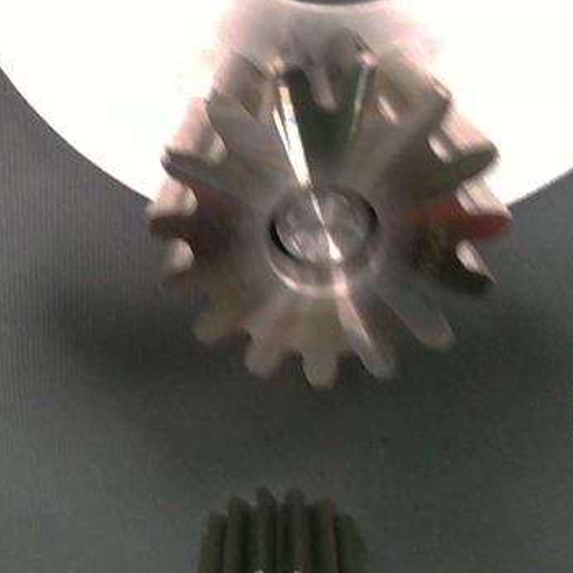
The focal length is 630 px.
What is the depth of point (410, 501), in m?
0.166
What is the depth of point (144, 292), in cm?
14.3
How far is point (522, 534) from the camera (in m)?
0.168
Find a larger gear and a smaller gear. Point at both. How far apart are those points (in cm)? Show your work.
Larger gear: pixel (326, 241), depth ≈ 9.6 cm
Smaller gear: pixel (282, 568), depth ≈ 15.1 cm
Offset across the image ≈ 8.1 cm
Depth offset = 15.1 - 9.6 = 5.5 cm
Total distance = sqrt(offset across the image^2 + depth offset^2) = sqrt(8.1^2 + 5.5^2) = 9.8 cm
